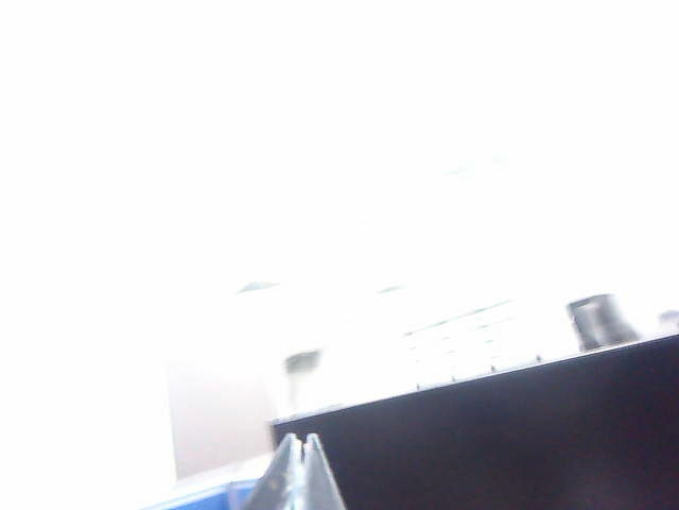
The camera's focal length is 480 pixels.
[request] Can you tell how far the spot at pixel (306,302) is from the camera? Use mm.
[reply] 2803 mm.
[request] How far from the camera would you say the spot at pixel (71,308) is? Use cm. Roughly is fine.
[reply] 163 cm.
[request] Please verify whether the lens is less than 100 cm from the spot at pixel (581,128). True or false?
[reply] False.
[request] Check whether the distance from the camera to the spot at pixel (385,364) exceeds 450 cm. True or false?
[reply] False.
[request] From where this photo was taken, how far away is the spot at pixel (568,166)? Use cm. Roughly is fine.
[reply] 247 cm.
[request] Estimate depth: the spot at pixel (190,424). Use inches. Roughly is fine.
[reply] 85 in.
